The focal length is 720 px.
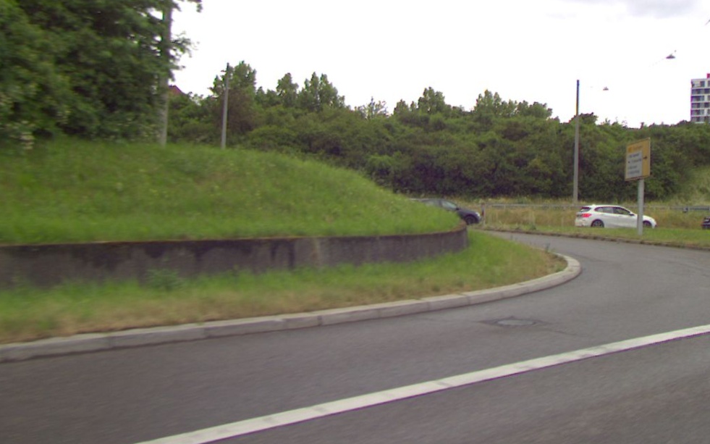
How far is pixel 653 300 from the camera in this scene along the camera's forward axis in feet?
36.4

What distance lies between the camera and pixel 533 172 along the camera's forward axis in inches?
2466

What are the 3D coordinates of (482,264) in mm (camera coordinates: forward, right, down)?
(13785, 2470, 785)

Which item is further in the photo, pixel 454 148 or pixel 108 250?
pixel 454 148

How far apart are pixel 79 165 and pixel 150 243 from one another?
10.8 feet

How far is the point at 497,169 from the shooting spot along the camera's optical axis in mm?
61803

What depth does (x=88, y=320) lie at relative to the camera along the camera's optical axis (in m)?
7.75

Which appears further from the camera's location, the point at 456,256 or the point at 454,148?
the point at 454,148

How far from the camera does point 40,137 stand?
1354cm

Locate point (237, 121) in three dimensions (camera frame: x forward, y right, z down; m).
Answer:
(65.02, -10.50, -8.74)

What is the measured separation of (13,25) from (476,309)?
9.23m

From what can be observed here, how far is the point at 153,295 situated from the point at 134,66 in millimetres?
7457

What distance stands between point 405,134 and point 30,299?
59269 millimetres

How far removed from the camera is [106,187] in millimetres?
12334

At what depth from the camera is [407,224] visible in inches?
551

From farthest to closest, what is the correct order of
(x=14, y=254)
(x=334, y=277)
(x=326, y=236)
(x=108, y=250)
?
1. (x=326, y=236)
2. (x=334, y=277)
3. (x=108, y=250)
4. (x=14, y=254)

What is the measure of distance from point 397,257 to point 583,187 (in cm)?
5276

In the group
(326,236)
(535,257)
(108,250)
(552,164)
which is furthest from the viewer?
(552,164)

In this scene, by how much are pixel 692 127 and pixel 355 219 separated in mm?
62264

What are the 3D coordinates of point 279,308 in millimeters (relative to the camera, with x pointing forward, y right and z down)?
(9106, -951, 1052)

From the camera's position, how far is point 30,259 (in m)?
9.23

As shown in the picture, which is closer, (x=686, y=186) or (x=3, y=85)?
(x=3, y=85)

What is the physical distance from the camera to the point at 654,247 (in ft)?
74.9
